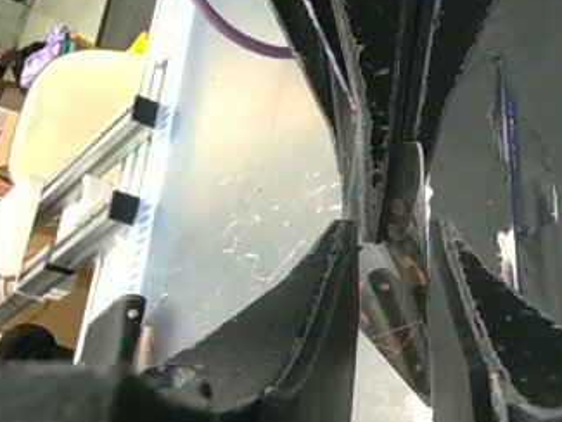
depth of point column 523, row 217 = 32.4 cm
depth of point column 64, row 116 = 118.3 cm
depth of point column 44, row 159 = 116.4 cm
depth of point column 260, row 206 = 53.5 cm
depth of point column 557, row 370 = 7.3 cm
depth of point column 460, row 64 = 14.7 cm
